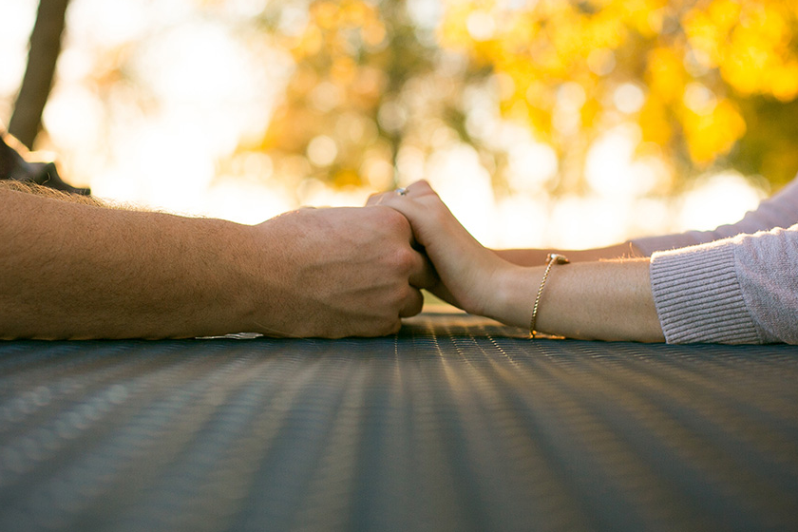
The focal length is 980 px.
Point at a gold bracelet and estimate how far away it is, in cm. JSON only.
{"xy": [542, 285], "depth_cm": 73.8}
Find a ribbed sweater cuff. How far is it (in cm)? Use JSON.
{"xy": [701, 295], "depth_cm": 67.7}
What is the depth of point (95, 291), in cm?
63.1
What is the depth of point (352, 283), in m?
0.74
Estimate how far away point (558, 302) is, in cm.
72.8
